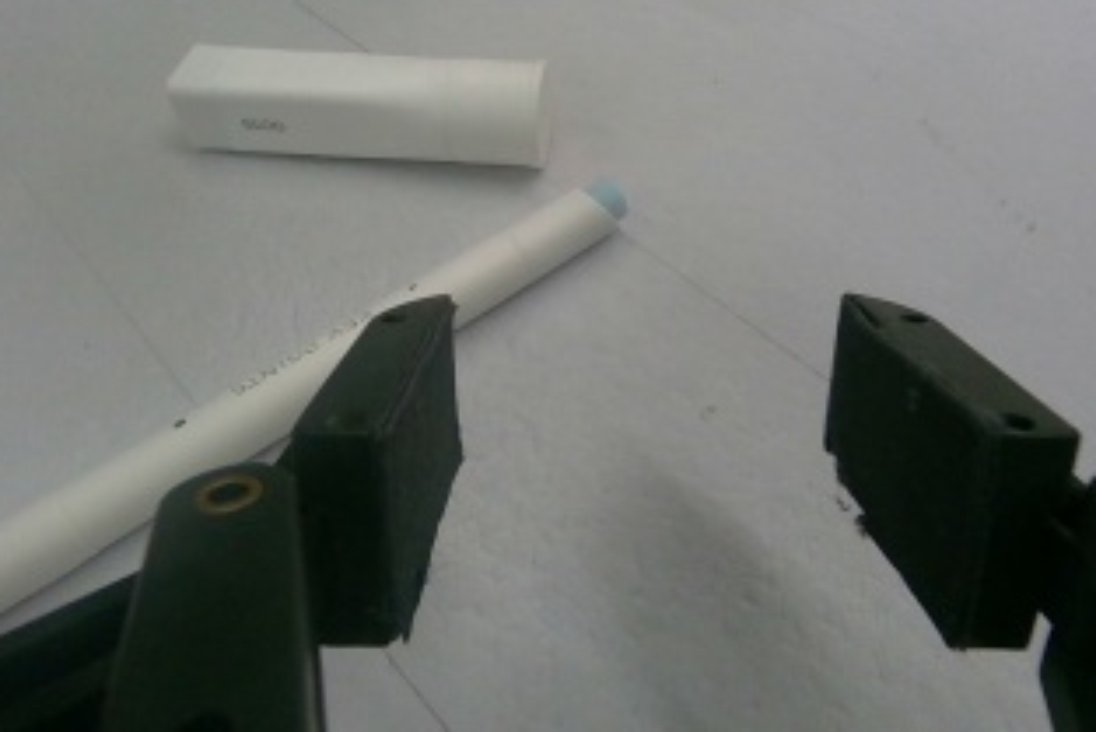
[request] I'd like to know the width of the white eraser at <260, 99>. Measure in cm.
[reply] Approximately 2.4cm
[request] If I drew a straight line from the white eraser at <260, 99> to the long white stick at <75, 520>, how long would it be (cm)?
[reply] Approximately 9.7cm
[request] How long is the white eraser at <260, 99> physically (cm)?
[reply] Approximately 8.8cm
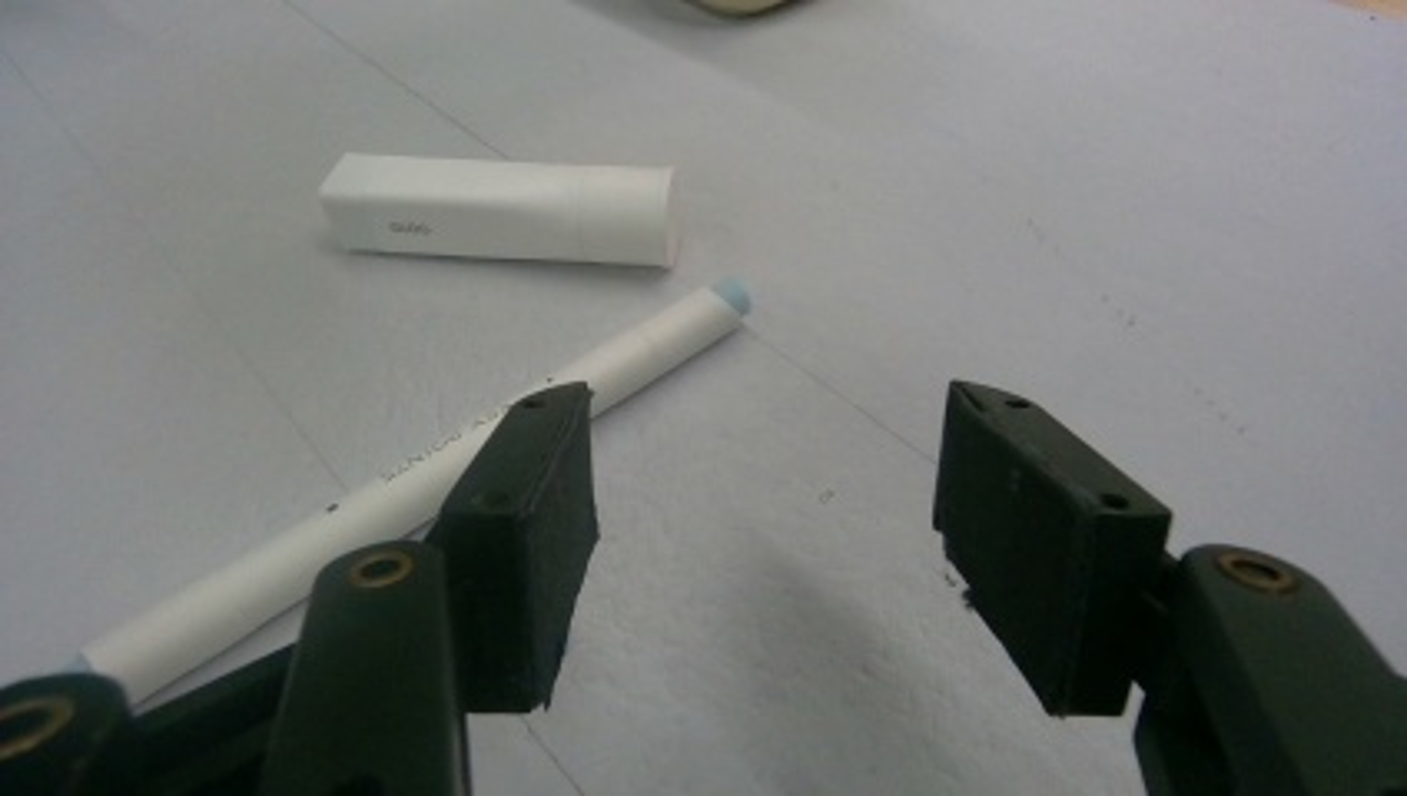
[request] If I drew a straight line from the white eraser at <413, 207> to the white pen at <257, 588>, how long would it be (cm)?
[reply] Approximately 9.4cm
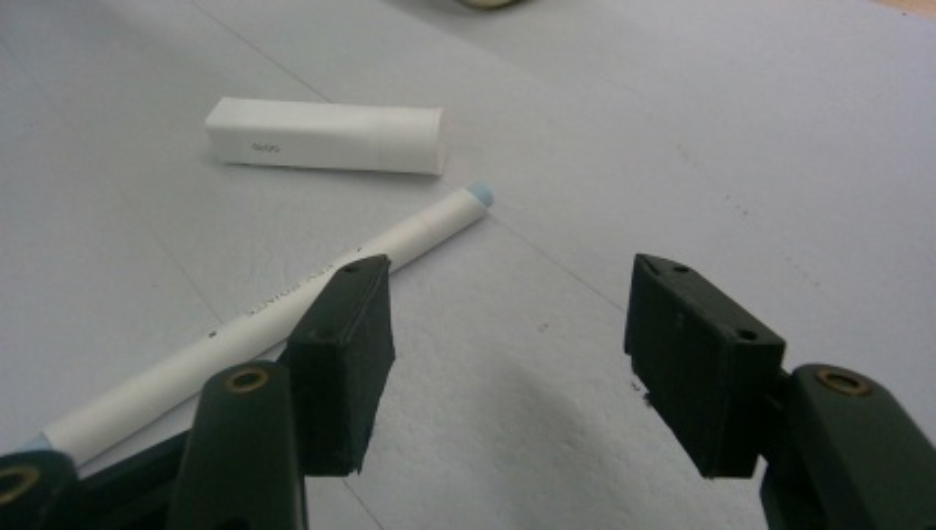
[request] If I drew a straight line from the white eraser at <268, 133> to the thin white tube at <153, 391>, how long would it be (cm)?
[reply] Approximately 9.6cm
